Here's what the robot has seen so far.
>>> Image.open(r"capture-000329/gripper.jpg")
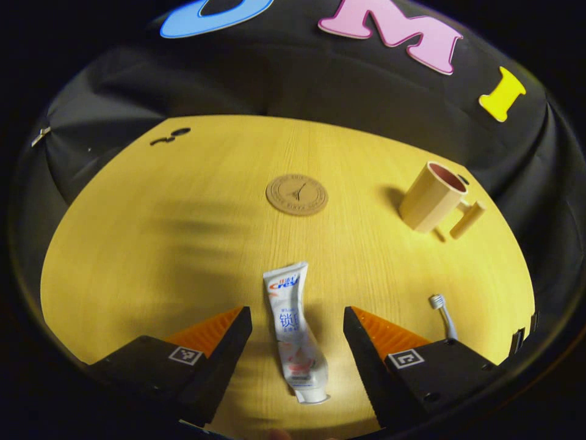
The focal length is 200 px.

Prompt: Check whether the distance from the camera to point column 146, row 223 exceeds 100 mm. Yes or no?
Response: yes

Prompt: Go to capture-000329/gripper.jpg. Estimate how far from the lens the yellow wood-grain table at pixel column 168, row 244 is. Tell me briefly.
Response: Somewhere near 204 mm.

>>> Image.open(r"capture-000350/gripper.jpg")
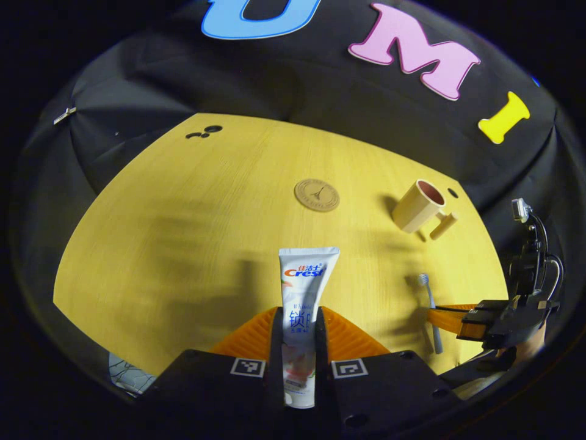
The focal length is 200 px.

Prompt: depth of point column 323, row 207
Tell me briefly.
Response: Somewhere near 373 mm.

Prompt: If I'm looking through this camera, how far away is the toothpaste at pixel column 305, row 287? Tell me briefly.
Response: 125 mm or so.

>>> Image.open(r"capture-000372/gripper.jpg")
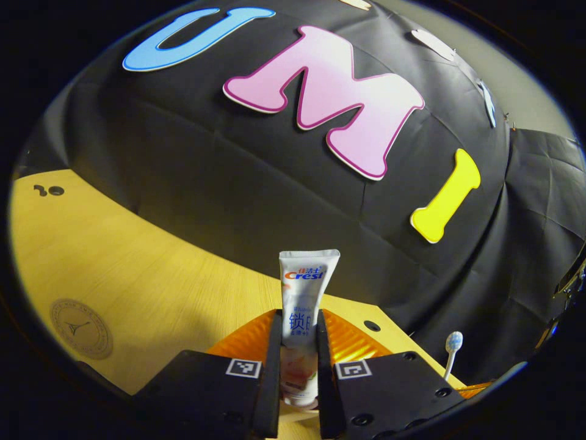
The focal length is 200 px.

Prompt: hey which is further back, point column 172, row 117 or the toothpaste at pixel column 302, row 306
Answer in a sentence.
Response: The more distant is point column 172, row 117.

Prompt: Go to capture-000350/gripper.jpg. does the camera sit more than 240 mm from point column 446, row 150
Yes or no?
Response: yes

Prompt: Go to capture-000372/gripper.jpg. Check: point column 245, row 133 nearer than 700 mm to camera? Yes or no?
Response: yes

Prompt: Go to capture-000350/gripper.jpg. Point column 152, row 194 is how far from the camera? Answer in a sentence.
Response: The depth is 303 mm.

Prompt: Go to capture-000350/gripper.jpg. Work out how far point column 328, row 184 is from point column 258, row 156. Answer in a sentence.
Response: It comes to 180 mm.

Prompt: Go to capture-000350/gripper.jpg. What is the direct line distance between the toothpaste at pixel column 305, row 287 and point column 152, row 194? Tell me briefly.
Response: Approximately 348 mm.

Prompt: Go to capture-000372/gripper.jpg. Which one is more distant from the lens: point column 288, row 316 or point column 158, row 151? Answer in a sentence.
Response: That's point column 158, row 151.

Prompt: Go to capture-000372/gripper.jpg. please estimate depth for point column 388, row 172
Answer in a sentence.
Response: The camera is 359 mm from point column 388, row 172.

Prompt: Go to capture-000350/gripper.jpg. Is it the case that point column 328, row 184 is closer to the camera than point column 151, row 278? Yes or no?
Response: no

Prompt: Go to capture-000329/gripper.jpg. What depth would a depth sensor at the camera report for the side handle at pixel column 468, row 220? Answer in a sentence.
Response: It's about 214 mm away.

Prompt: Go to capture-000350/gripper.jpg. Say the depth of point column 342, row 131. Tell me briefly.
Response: 551 mm or so.

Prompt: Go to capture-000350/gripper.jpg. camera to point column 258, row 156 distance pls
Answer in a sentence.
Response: It's about 437 mm away.

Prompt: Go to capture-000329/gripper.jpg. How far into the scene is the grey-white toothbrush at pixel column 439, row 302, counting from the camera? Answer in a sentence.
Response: That's 187 mm.

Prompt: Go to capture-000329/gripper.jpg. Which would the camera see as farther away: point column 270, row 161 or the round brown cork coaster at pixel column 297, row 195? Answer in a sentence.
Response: I think point column 270, row 161.

